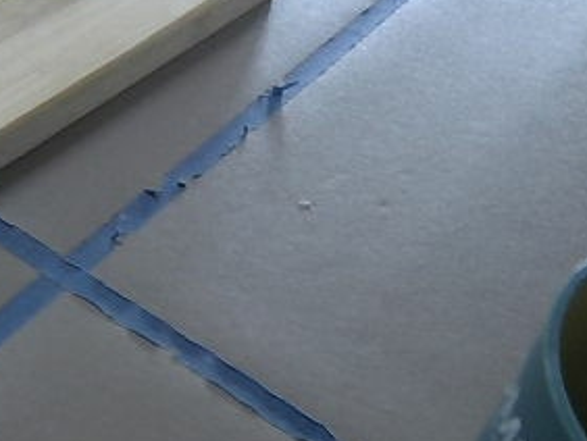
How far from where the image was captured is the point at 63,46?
0.358 m

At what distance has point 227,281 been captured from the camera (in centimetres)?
31.1

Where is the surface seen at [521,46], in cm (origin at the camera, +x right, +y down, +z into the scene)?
(9.9, -7.5, 44.1)

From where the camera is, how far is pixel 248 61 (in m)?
0.398

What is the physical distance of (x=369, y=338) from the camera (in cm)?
30.4

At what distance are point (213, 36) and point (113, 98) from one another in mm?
60

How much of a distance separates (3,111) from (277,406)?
139 millimetres

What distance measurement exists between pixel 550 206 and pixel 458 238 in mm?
43

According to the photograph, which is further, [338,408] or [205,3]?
[205,3]

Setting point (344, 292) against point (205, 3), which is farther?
point (205, 3)

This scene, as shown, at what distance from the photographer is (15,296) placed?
0.953ft

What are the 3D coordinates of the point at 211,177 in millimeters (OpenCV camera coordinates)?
(-29, -15, 345)

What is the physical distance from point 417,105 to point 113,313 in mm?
164

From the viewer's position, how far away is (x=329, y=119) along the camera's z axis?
14.97 inches

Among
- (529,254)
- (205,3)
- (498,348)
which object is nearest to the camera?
(498,348)

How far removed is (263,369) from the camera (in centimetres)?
28.8

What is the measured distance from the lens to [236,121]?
36.9 cm

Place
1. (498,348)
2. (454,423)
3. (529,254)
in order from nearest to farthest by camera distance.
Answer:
1. (454,423)
2. (498,348)
3. (529,254)

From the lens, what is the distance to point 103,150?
345mm

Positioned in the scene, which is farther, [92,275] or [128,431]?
[92,275]

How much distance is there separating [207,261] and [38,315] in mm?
58

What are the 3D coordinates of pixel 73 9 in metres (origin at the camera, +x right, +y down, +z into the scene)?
(-0.084, -0.080, 0.375)

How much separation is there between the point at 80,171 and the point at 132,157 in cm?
2.0
